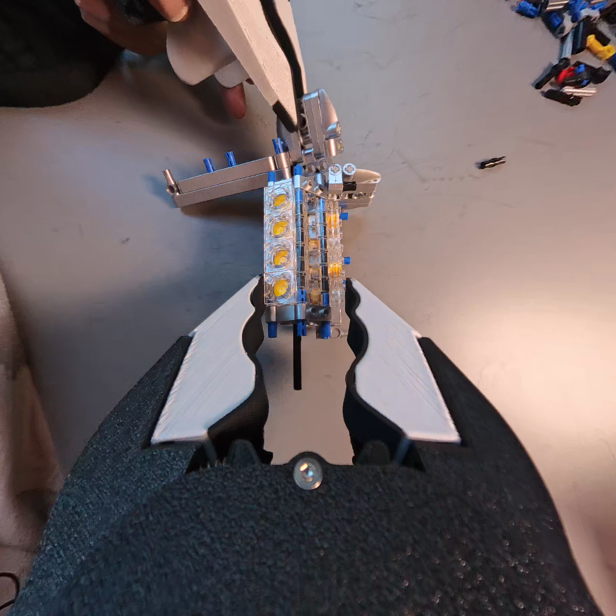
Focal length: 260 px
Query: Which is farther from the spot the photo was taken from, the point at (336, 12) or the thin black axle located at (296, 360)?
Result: the point at (336, 12)
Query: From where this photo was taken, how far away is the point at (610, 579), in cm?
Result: ~17.1 centimetres
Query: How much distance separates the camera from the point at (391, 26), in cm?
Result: ~19.7 centimetres
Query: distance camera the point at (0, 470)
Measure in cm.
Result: ~15.9 centimetres
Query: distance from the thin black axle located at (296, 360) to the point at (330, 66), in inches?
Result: ~8.6 inches
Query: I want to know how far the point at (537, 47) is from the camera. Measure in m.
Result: ~0.194 metres
